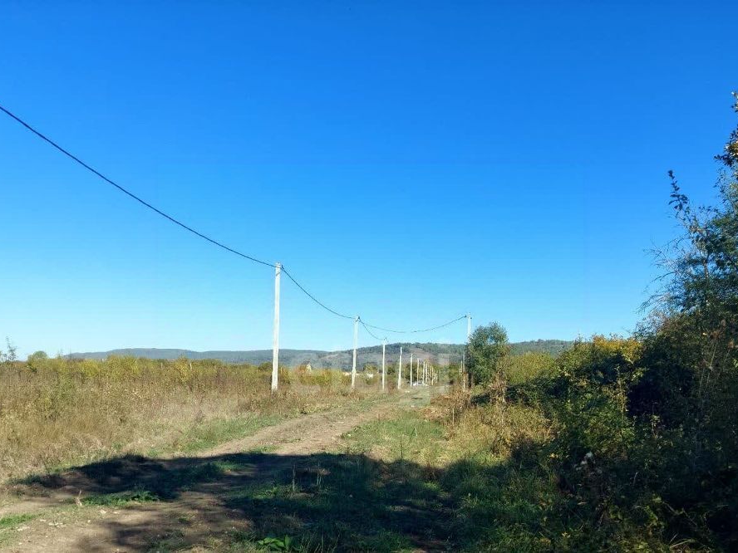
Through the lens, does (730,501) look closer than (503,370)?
Yes

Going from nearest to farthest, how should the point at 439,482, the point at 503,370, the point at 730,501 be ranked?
the point at 730,501, the point at 439,482, the point at 503,370

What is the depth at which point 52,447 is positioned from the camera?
38.7ft

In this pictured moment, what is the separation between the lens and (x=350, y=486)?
923 cm

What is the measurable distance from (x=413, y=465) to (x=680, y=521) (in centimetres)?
643

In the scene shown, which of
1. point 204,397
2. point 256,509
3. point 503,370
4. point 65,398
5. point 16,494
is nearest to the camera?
point 256,509

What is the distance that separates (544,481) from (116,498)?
6.26m

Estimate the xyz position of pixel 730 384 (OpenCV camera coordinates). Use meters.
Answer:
(4.04, 1.22, 6.39)

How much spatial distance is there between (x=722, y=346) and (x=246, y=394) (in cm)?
2209

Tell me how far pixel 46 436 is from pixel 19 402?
1.78 metres

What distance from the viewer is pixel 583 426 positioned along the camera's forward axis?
24.7 ft

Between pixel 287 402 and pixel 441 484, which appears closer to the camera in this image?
pixel 441 484

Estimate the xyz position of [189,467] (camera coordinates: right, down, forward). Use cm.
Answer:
(-350, 375, 1117)

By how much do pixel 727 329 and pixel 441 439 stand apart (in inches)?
398

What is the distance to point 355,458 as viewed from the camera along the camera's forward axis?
1177cm

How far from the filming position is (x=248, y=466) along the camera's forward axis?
11568 mm

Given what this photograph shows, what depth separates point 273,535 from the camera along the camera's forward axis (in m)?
6.23

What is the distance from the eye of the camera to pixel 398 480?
10334 mm

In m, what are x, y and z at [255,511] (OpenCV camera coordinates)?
(-1.46, 3.03, 7.35)

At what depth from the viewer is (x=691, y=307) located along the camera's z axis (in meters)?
8.52

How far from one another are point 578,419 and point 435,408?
1735 cm

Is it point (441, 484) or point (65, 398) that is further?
point (65, 398)

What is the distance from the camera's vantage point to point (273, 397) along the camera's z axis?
25.4 meters
